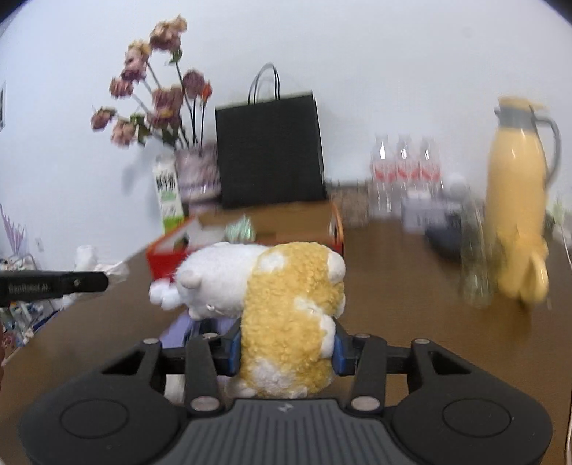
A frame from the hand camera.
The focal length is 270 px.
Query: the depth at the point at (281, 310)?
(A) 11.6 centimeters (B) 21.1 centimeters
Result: (A)
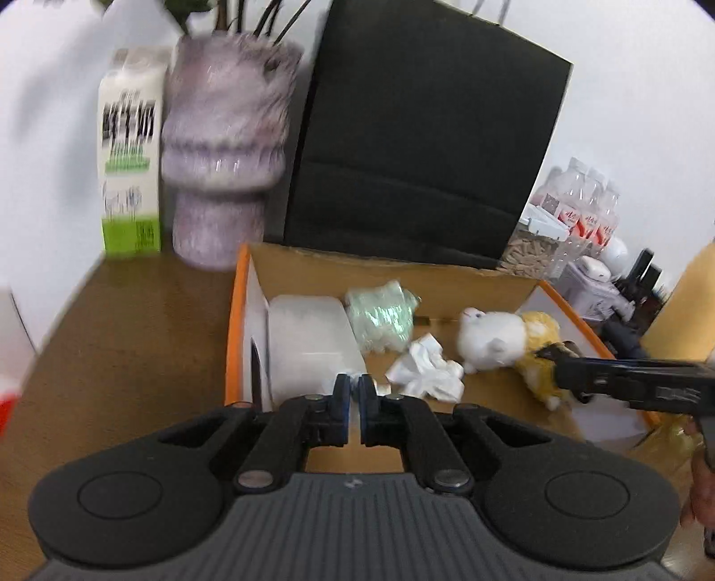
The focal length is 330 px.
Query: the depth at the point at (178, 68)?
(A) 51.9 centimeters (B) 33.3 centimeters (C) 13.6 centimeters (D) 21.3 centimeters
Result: (D)
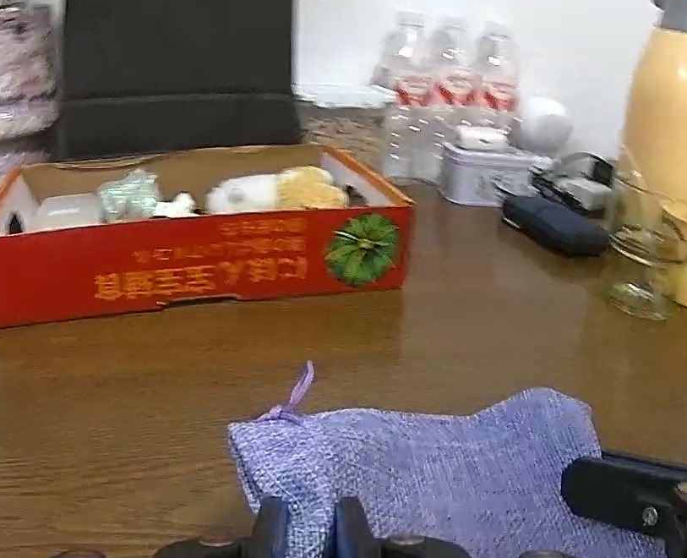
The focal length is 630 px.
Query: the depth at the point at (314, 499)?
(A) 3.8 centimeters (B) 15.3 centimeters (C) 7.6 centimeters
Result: (B)
